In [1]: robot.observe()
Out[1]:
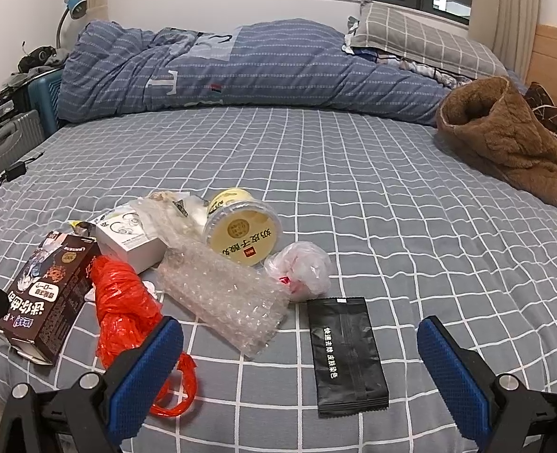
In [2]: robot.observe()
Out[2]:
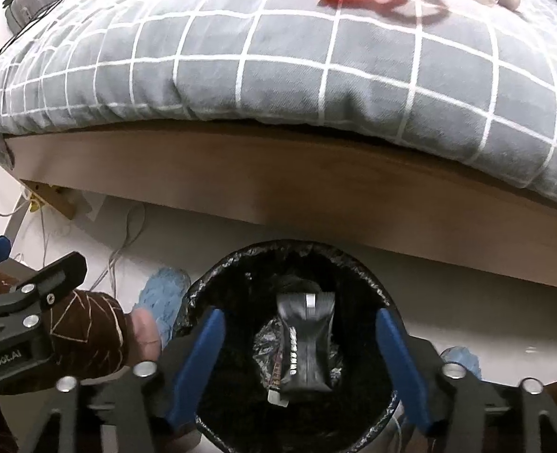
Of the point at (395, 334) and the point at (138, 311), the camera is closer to the point at (395, 334).
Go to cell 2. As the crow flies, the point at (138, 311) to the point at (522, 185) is 58.8 cm.
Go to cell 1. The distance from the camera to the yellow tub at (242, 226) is 30.1 cm.
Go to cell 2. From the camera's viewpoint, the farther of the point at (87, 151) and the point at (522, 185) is the point at (87, 151).
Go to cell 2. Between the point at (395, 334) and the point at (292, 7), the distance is 18.6 cm.
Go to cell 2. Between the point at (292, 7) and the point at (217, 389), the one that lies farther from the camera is the point at (217, 389).
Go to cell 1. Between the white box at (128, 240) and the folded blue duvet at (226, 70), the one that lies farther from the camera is the folded blue duvet.
